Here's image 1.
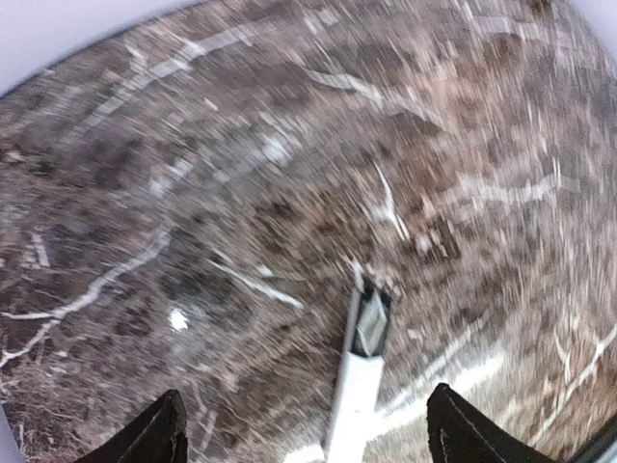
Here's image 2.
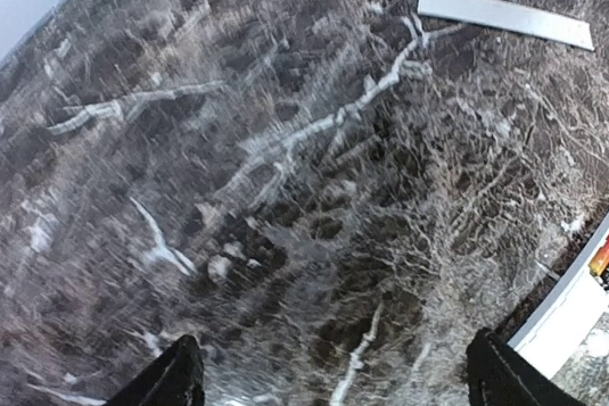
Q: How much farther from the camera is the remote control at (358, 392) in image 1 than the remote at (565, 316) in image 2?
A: 6.8 cm
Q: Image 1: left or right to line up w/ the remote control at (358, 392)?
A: Right
